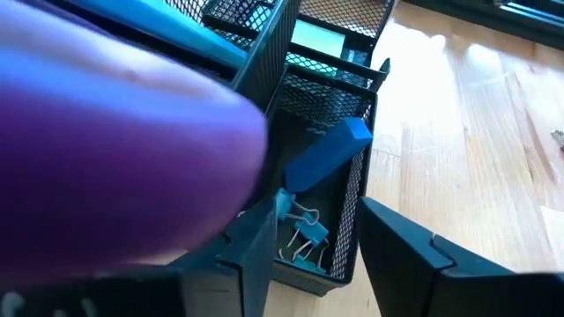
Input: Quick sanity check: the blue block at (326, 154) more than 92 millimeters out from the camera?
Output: yep
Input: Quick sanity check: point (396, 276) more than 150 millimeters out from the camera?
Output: nope
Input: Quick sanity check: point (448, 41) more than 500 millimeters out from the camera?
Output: nope
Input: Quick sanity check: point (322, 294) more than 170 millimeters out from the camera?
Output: nope
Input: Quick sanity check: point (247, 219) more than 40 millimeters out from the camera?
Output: yep
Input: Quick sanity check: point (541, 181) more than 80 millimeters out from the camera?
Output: yep
